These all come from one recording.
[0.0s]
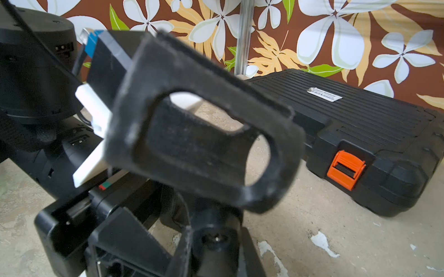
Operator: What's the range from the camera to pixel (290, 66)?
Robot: around 63.5 cm
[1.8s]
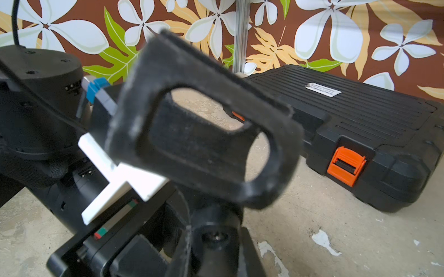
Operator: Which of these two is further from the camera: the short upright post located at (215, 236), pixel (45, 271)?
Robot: pixel (45, 271)
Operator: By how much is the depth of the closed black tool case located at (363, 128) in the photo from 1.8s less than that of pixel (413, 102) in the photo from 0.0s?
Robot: 12.8 cm
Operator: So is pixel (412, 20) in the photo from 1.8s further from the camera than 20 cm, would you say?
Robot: yes
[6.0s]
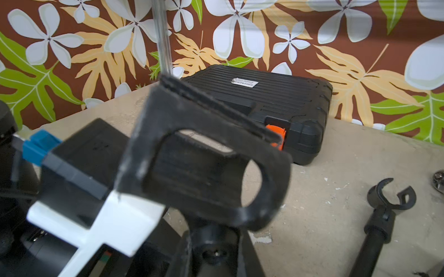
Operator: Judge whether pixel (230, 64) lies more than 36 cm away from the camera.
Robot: yes
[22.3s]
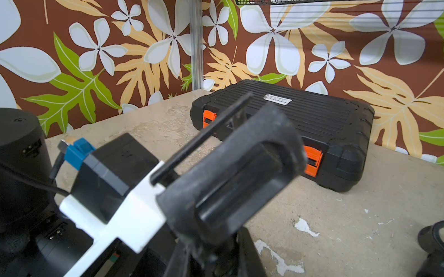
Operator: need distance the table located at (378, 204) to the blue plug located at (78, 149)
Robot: around 41.0 cm
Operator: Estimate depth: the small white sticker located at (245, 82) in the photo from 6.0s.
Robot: around 48.4 cm
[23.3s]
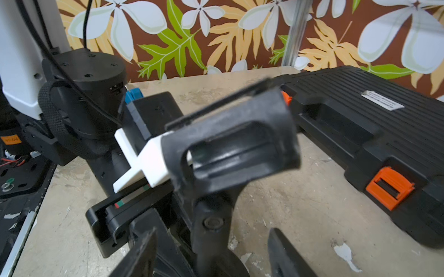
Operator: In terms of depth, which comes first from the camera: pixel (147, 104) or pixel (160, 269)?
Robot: pixel (147, 104)
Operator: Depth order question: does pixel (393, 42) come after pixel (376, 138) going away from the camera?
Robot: yes
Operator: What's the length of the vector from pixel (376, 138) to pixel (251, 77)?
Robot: around 41.1 cm
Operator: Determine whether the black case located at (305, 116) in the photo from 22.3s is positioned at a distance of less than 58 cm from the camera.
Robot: yes
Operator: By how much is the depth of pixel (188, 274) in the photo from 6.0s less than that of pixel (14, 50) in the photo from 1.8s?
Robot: 6.1 cm
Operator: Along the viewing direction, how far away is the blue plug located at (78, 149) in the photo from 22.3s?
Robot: around 9.4 cm
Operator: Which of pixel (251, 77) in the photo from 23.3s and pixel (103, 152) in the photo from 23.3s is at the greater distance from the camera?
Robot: pixel (251, 77) in the photo from 23.3s
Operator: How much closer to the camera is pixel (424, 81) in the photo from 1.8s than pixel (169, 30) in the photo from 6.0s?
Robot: 32.0 cm
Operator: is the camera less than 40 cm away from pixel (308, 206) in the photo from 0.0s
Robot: yes
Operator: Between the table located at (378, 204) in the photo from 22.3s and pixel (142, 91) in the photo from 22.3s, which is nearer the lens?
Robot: the table located at (378, 204) in the photo from 22.3s
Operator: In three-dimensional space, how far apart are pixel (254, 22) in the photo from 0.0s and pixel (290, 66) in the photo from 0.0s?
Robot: around 22.3 cm
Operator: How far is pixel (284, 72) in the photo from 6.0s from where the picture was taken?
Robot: around 56.1 cm
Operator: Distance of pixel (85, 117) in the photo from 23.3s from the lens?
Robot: around 16.0 cm
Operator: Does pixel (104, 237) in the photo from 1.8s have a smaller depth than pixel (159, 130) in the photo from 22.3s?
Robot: yes
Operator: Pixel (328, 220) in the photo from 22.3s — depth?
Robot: around 29.4 cm
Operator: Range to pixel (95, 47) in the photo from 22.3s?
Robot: around 50.6 cm
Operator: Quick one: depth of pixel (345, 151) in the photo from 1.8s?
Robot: around 27.4 cm
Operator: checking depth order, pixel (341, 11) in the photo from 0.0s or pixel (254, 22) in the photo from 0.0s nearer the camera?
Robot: pixel (341, 11) in the photo from 0.0s
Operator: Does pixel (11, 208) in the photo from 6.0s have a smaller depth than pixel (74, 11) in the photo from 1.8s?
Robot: yes
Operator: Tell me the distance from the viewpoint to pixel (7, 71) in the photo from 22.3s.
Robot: around 39.1 cm
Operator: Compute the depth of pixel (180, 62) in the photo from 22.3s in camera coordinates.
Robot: around 74.6 cm
